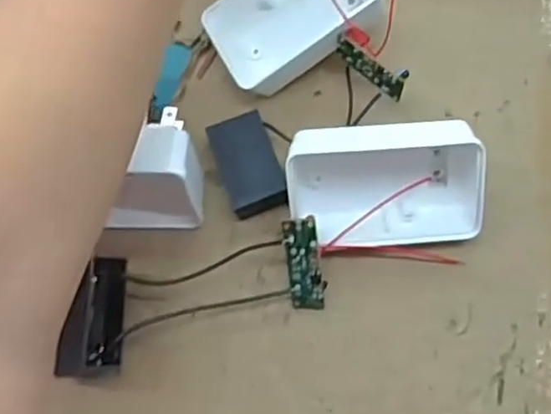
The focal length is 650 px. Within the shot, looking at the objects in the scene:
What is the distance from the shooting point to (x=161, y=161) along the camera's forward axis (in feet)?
0.962

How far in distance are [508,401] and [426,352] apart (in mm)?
43

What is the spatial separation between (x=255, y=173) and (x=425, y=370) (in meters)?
0.123

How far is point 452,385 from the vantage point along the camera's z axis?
305 mm

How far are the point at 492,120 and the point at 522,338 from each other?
0.114 meters

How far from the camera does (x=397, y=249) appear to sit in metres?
0.320

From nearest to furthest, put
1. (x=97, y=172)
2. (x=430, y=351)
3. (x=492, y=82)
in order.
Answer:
(x=97, y=172) < (x=430, y=351) < (x=492, y=82)

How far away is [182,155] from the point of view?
0.299 meters

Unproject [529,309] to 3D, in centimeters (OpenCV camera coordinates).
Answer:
(12.4, 5.0, 30.9)

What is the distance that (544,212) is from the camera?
1.055ft

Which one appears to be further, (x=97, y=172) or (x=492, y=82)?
(x=492, y=82)

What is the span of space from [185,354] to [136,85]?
0.133 metres

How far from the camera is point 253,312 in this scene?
1.064 feet

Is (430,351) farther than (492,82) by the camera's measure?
No

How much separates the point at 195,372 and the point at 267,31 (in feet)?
0.584

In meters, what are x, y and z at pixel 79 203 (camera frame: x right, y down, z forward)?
(-0.063, -0.003, 0.231)

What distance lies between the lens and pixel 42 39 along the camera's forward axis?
217mm

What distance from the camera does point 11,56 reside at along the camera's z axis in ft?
0.683

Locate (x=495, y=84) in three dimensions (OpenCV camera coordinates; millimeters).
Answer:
(123, -68, 344)

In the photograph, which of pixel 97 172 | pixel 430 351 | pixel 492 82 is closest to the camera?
pixel 97 172

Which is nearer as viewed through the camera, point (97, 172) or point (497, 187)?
point (97, 172)

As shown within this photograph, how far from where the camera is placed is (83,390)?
32.2cm

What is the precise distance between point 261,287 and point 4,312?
0.144 meters
